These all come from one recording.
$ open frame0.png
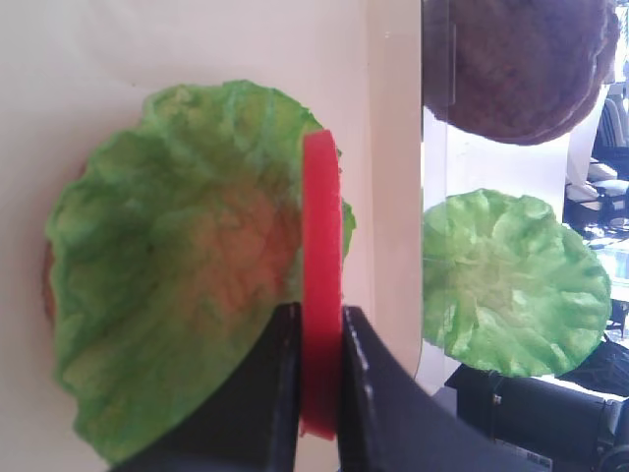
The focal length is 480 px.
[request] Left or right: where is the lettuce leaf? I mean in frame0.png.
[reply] right
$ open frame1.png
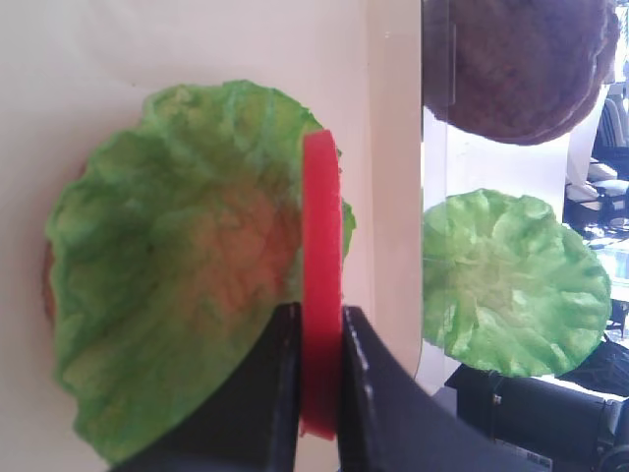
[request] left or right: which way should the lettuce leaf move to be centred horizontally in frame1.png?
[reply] left
